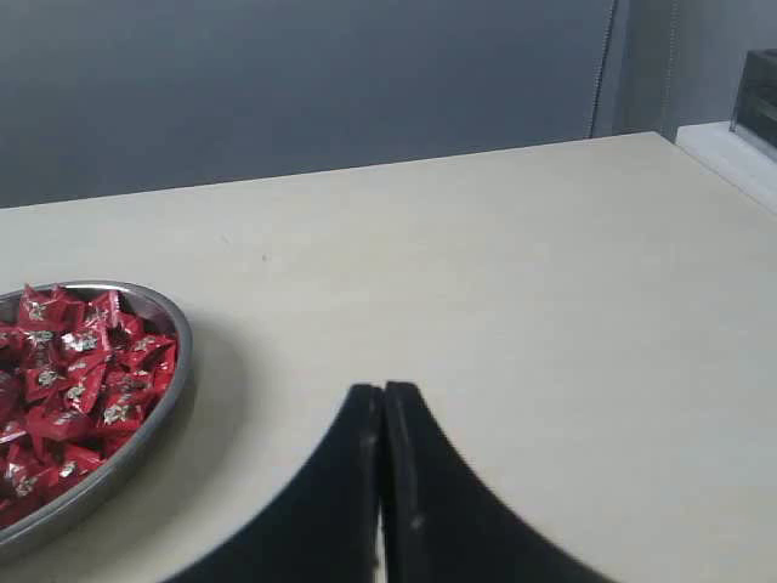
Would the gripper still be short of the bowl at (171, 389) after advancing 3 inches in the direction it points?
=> Yes.
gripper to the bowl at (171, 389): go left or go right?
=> Left, judging by the image.
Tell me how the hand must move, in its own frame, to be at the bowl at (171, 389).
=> It's 4.7 inches to the left, 4.4 inches down and 7.7 inches forward in the gripper's frame.
